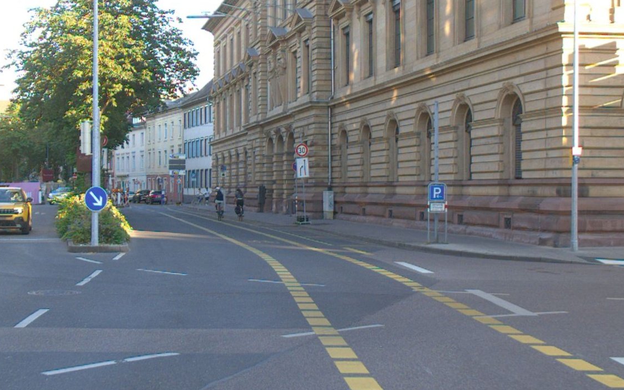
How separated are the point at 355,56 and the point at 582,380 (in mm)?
36344

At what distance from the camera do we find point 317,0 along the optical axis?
46283mm

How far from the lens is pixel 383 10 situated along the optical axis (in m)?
39.3

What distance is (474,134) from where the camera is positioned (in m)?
30.3

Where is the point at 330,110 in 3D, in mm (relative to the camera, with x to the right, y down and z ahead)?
(958, -4137, 46345)

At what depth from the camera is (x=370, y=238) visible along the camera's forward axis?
30.8 metres

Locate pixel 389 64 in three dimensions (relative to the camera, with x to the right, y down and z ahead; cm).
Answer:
(330, -533, 3860)

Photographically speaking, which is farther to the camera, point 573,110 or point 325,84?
point 325,84

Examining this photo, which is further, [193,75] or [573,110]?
[193,75]

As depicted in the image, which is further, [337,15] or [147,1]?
[337,15]

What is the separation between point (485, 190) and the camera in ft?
96.8

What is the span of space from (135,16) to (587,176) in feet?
60.1

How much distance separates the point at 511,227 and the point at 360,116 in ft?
50.1

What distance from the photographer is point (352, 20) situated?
4348 cm

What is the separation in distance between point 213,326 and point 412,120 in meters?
26.3

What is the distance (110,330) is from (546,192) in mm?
18356

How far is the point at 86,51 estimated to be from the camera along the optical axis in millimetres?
30974

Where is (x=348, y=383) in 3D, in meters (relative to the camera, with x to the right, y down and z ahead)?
(0.30, 1.46, 7.35)

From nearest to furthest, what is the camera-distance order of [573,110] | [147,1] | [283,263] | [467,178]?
[283,263] < [573,110] < [467,178] < [147,1]

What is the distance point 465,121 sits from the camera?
32040 mm

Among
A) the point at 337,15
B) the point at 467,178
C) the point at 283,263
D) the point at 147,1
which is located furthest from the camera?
the point at 337,15

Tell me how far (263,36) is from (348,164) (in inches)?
748

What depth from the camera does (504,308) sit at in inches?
488
